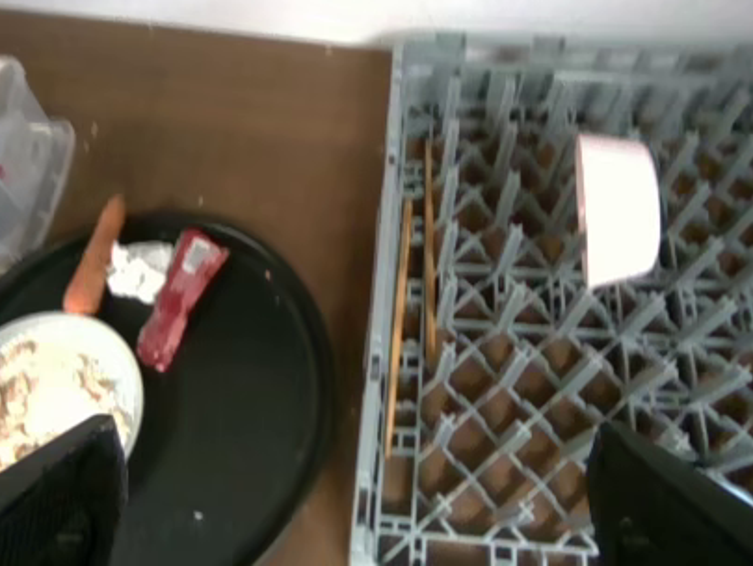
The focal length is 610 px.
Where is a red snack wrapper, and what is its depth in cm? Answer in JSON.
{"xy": [199, 256], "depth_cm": 58.5}
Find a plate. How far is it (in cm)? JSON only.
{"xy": [80, 334], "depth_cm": 54.8}
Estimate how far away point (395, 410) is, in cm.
49.9
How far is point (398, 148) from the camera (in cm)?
57.6
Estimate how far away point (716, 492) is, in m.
0.070
